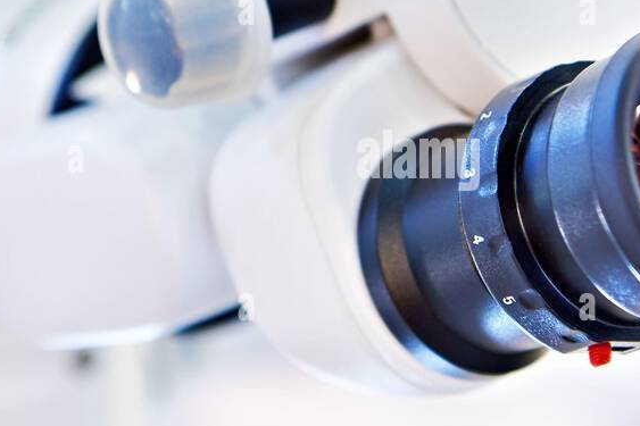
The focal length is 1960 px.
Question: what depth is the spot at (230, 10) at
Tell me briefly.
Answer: Estimated at 34.5 cm.

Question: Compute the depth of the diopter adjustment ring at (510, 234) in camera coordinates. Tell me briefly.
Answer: It's about 32.3 cm away.

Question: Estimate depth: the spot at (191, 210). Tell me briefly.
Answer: That's 37.1 cm.

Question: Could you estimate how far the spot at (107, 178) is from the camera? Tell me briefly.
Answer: Looks like 36.7 cm.

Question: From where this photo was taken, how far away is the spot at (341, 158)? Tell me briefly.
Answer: That's 35.5 cm.

